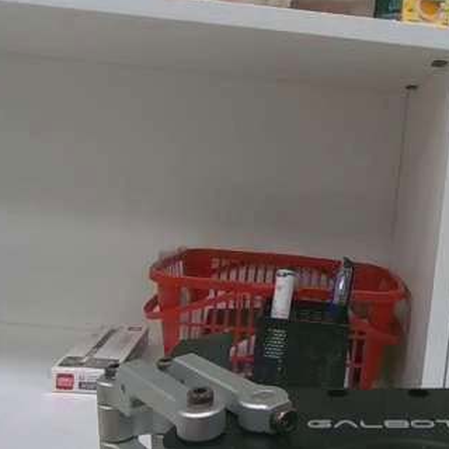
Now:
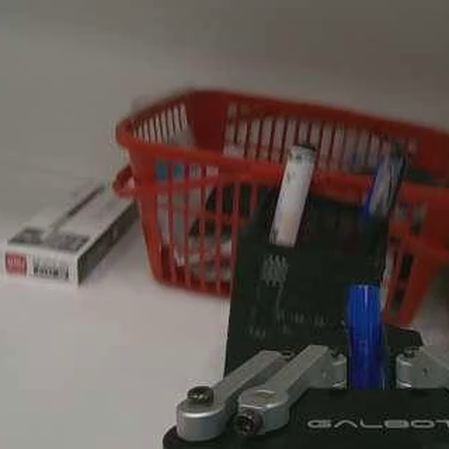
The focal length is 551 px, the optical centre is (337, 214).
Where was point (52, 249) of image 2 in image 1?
[93, 367]
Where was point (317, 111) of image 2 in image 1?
[281, 258]
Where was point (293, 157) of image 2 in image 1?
[281, 275]
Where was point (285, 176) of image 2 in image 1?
[276, 287]
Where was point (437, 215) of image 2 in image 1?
[376, 309]
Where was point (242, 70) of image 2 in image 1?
[221, 234]
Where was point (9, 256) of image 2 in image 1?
[60, 374]
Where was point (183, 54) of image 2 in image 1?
[176, 225]
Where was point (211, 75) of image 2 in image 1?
[197, 238]
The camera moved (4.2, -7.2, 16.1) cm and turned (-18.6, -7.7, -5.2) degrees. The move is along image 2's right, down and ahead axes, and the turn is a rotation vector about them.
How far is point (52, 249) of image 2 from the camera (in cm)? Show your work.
Match in image 1: (93, 367)
Lens distortion: small
Corrected for the turn = (93, 367) rotated by (18.6, 7.7, 5.2) degrees = (179, 164)
Parallax in x = 179 − 52 = 127 px
Pixels from centre = 179 − 337 = -158 px
Depth = (focal length × move right − pixels from centre × move ahead) ÷ parallax = (551 × 4.2 − (-158) × 16.1) ÷ 127 = (2314.2 − (-2543.8)) ÷ 127 = 4858 ÷ 127 = 38.3 cm
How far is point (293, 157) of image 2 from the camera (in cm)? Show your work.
Match in image 1: (281, 275)
Lens distortion: small
Corrected for the turn = (281, 275) rotated by (18.6, 7.7, 5.2) degrees = (358, 92)
Parallax in x = 358 − 293 = 65 px
Pixels from centre = 358 − 337 = 21 px
Depth = (focal length × move right − pixels from centre × move ahead) ÷ parallax = (551 × 4.2 − 21 × 16.1) ÷ 65 = (2314.2 − 338.1) ÷ 65 = 1976.1 ÷ 65 = 30.4 cm
